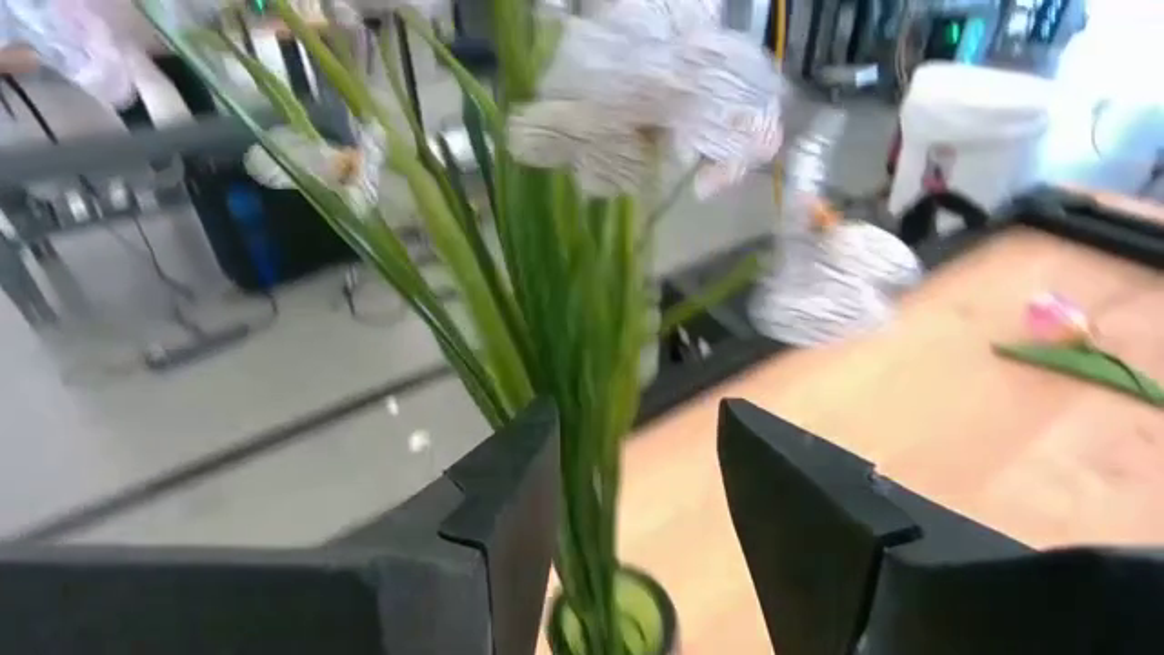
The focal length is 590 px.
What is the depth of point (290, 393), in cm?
174.6
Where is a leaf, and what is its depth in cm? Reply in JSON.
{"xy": [1084, 362], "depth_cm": 43.5}
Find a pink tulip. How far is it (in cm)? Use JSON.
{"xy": [1057, 321], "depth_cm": 45.0}
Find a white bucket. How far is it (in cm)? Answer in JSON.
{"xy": [975, 110], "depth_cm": 205.0}
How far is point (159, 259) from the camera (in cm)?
239.9
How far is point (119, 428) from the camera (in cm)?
163.5
